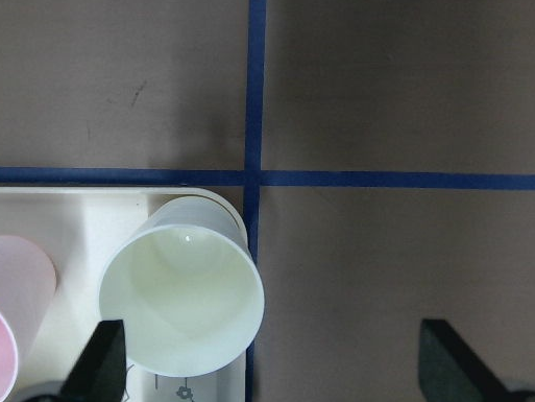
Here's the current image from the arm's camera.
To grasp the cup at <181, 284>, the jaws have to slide left.
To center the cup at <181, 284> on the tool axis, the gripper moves 5.0 cm to the left and 4.0 cm down.
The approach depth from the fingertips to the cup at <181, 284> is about 14.0 cm.
